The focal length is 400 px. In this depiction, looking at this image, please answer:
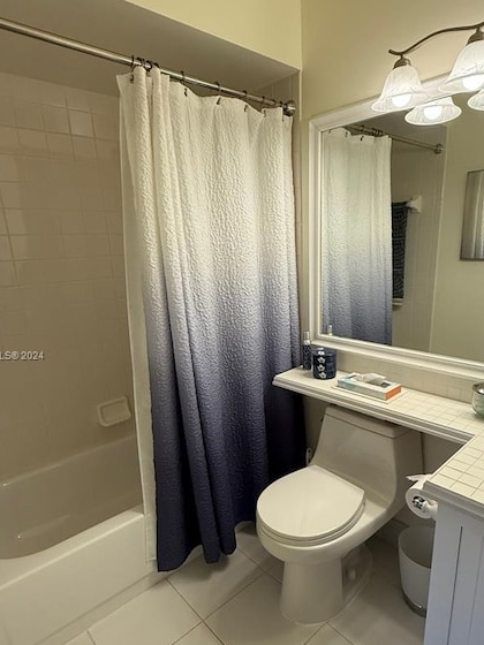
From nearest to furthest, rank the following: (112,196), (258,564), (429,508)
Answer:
(429,508) → (258,564) → (112,196)

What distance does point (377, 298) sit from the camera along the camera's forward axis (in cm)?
177

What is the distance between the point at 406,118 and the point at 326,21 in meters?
0.53

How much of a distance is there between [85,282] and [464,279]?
1771mm

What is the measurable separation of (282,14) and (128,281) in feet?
3.97

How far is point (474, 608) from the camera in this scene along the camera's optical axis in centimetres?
95

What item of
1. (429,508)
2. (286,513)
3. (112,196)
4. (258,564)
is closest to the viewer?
(429,508)

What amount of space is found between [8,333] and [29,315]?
0.41 ft

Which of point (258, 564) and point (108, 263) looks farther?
point (108, 263)

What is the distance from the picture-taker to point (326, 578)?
4.65 ft

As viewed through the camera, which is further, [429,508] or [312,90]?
[312,90]

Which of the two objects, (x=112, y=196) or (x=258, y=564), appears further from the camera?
(x=112, y=196)

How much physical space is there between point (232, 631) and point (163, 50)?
2195 mm

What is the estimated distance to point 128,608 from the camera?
5.07 ft

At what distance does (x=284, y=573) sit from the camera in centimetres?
151

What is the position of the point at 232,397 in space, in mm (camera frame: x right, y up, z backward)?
(-38, -338, -1735)

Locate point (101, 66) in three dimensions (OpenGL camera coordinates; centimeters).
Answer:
(-56, 102, -175)

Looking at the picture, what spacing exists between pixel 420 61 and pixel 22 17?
1301 millimetres

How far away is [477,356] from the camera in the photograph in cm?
142

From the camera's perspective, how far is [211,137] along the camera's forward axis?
63.7 inches

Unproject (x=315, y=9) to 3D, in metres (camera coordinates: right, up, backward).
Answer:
(0.29, 1.22, -1.68)

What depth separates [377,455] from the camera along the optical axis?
1.47 metres

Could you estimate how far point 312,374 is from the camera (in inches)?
69.1
